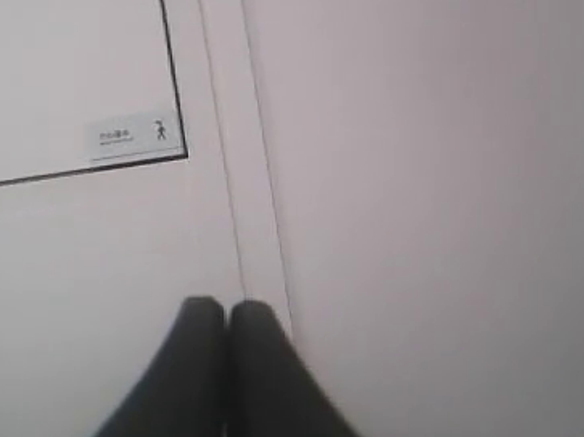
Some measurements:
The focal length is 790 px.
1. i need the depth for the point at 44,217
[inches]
50.7 inches.
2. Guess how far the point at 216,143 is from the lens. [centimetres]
118.6 centimetres.
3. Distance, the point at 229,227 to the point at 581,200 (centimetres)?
49.5 centimetres.
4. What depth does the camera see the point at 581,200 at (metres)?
1.112 metres.
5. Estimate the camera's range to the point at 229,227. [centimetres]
121.1 centimetres.
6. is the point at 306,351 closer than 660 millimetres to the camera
Nope.
